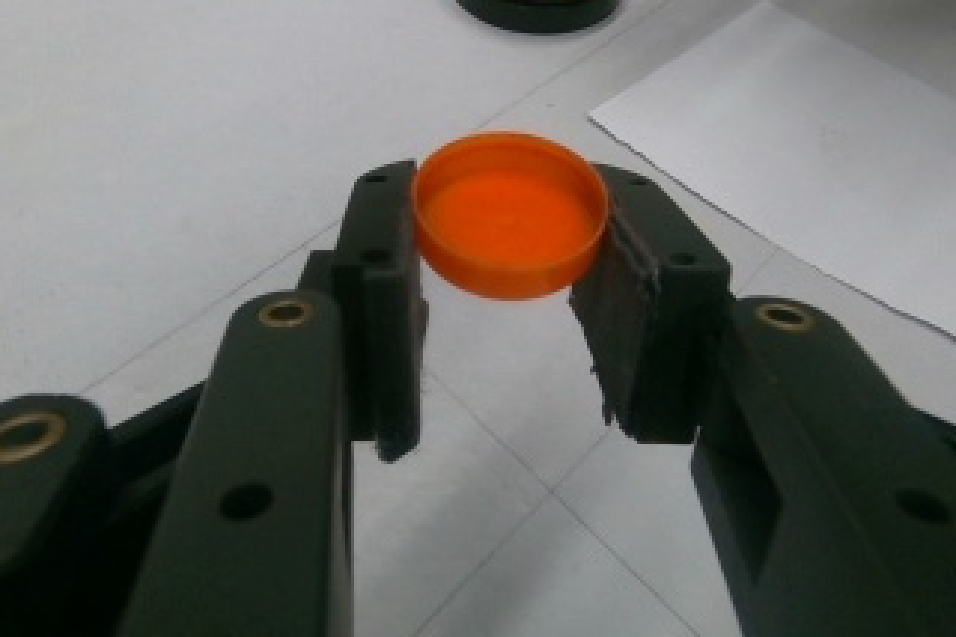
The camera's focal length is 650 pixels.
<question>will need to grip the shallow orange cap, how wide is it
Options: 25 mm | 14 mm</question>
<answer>25 mm</answer>
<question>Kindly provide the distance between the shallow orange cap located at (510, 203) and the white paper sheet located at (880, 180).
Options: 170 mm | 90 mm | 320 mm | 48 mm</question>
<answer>170 mm</answer>
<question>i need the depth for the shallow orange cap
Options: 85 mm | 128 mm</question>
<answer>85 mm</answer>
